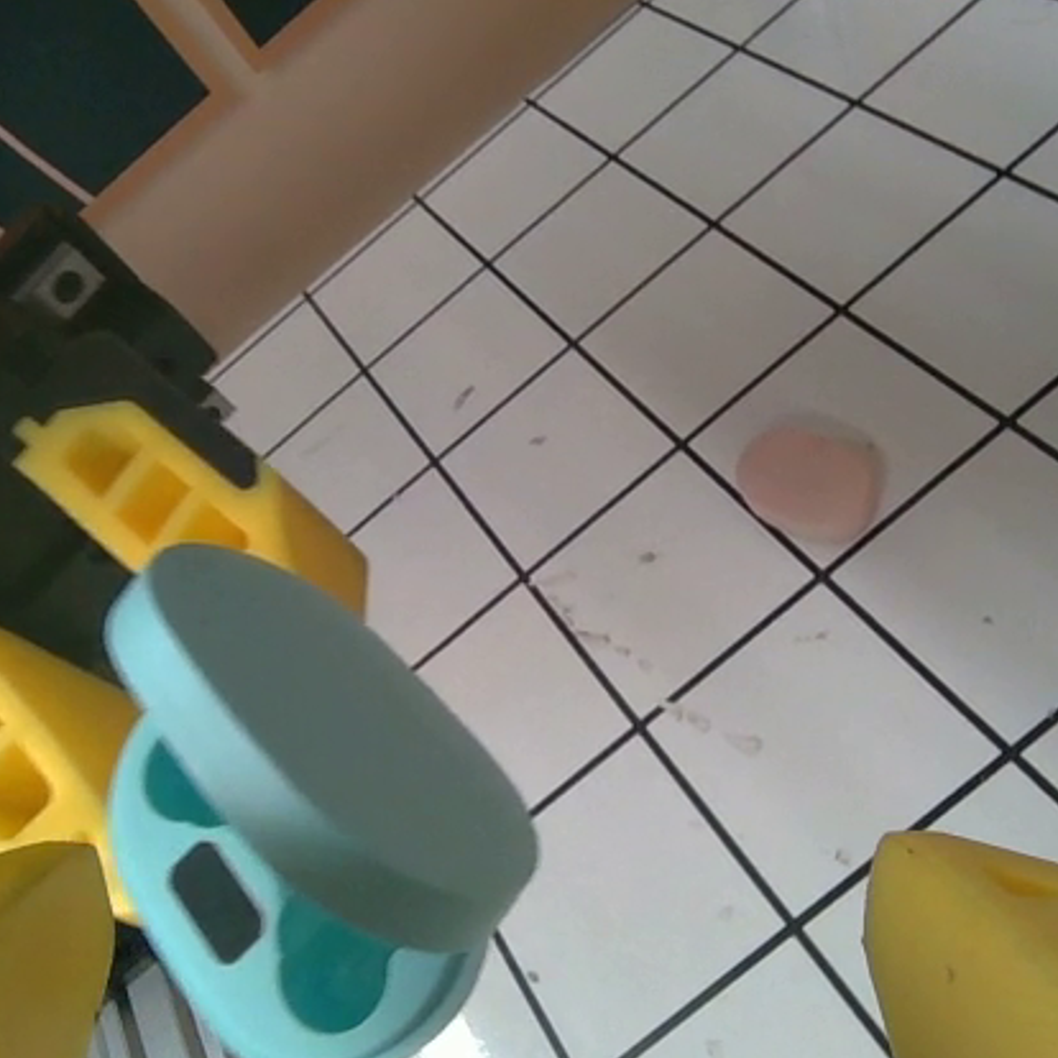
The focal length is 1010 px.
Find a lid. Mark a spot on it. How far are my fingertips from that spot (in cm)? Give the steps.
Where the fingertips would meet: pixel (486, 891), depth: about 9.3 cm
Lid: pixel (292, 714), depth: about 10.8 cm
Forward = object depth - fingertip depth = 10.8 - 9.3 = 1.5 cm
Right of the fingertips: about -2.0 cm
Down from the fingertips: about -1.4 cm
Distance = sqrt(forward^2 + right^2 + down^2) = sqrt(1.5^2 + (-2.0)^2 + (-1.4)^2) = 2.9 cm
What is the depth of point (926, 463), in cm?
42.7
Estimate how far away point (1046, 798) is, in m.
0.35
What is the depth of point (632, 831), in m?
0.41
